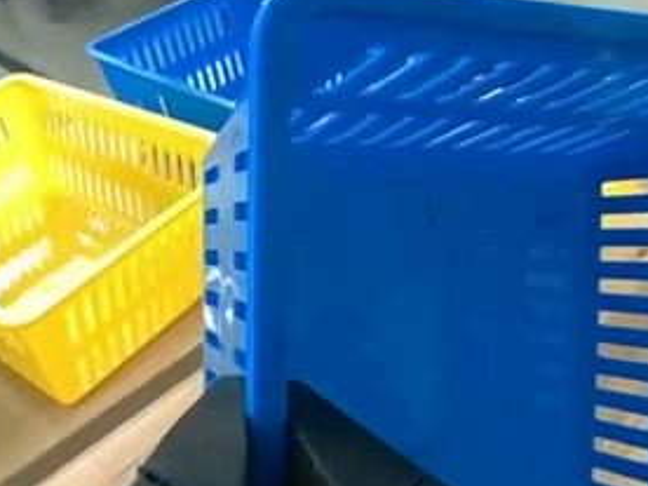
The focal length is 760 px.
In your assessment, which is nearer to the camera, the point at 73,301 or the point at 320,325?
the point at 320,325

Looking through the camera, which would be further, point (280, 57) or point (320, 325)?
point (320, 325)

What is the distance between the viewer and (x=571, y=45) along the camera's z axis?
115mm

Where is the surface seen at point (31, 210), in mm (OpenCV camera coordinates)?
(-149, -17, 371)

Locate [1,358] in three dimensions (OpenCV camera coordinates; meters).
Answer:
(-0.125, 0.044, 0.276)

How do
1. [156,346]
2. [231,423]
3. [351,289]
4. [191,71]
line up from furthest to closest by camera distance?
[191,71] → [156,346] → [351,289] → [231,423]

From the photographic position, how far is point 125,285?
0.261 meters

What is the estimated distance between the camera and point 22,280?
0.347 meters

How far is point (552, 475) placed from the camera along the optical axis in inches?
7.22

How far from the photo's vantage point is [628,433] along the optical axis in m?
0.179

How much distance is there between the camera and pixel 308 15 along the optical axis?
0.093 meters

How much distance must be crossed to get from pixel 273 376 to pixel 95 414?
190 millimetres

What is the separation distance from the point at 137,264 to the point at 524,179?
13.9 cm

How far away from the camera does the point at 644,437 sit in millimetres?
176

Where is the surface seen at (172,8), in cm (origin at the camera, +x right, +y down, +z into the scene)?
(-8.0, -12.2, 39.5)

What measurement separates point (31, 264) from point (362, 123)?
25.7 cm

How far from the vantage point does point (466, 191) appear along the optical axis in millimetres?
178

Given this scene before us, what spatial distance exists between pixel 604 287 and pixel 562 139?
0.040 meters

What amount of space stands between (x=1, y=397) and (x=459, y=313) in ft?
0.582

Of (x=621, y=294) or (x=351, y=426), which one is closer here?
(x=351, y=426)

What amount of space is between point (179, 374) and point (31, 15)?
11.610ft

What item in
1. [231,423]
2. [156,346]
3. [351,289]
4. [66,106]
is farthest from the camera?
[66,106]

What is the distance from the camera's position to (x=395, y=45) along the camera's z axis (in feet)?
0.361
